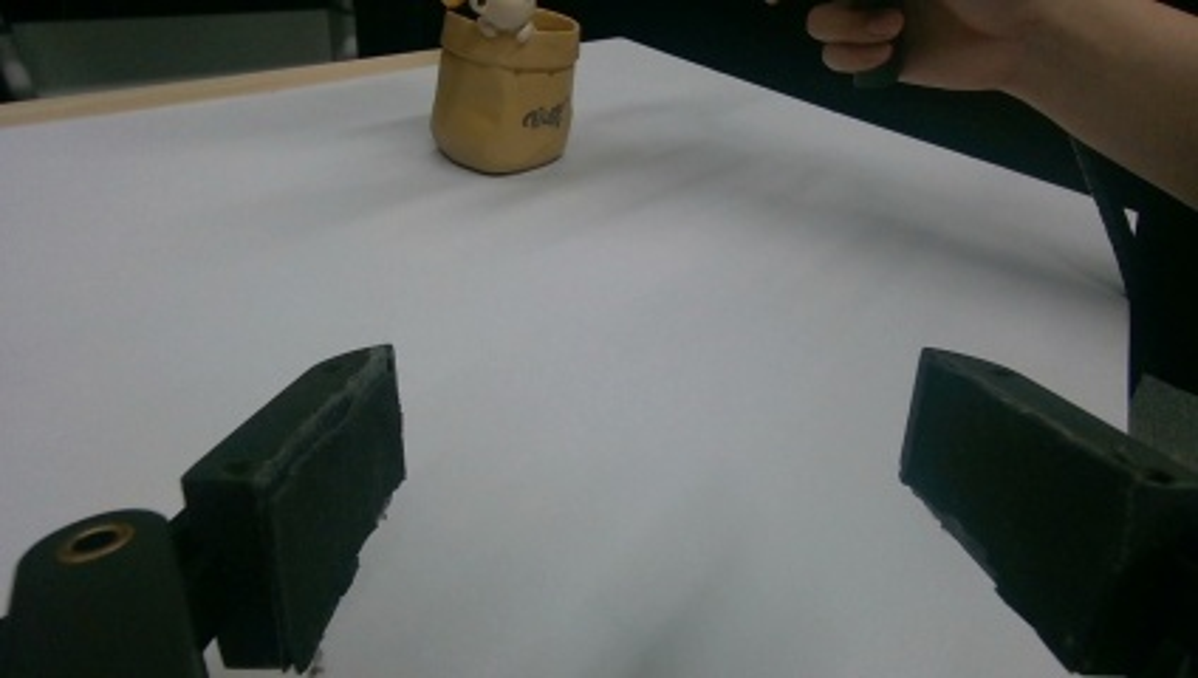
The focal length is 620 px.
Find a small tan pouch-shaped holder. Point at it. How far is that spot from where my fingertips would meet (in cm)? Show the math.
Where the fingertips would meet: at (651, 379), depth ≈ 11.4 cm
Small tan pouch-shaped holder: at (504, 80), depth ≈ 32.4 cm
Forward = object depth - fingertip depth = 32.4 - 11.4 = 21.0 cm
Right of the fingertips ≈ -6.0 cm
Down from the fingertips ≈ -14.5 cm
Total distance = √(forward² + right² + down²) = √(21.0² + (-6.0)² + (-14.5)²) = 26.2 cm
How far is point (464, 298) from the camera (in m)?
0.260
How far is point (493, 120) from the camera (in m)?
0.334
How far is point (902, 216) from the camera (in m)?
0.404
